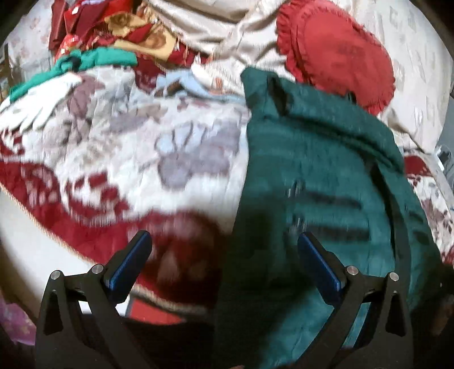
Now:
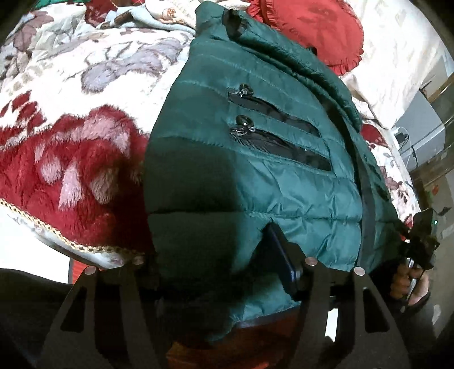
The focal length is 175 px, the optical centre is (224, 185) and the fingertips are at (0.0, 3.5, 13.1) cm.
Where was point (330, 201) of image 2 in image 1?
[365, 268]
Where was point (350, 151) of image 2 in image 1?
[388, 212]
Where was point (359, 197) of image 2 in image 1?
[393, 257]
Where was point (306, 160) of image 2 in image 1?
[346, 237]
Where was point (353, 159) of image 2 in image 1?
[390, 220]
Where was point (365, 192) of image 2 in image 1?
[401, 247]
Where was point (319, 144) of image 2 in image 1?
[359, 217]
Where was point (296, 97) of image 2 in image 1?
[341, 170]
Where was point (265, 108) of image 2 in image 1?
[315, 196]
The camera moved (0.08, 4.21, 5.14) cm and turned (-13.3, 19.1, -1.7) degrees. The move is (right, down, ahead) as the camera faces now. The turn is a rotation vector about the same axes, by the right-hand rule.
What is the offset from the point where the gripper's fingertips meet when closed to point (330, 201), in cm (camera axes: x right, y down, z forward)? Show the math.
In image 1: (365, 268)
Lens distortion: too large to triangulate
Depth ≈ 13.6 cm
Right of the camera ≈ 9.5 cm
Down from the camera ≈ 1.4 cm
From the fingertips = (right, down, depth) - fingertips = (9.5, 1.4, 13.6) - (0.0, 3.5, 13.1) = (9.5, -2.1, 0.5) cm
Between the fingers? no
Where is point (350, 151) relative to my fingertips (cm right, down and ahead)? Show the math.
In image 1: (388, 212)
Lens distortion: too large to triangulate
Depth ≈ 18.0 cm
Right of the camera ≈ 16.2 cm
Down from the camera ≈ -4.4 cm
From the fingertips = (right, down, depth) - fingertips = (16.2, -4.4, 18.0) - (0.0, 3.5, 13.1) = (16.2, -7.9, 4.9) cm
Between the fingers? no
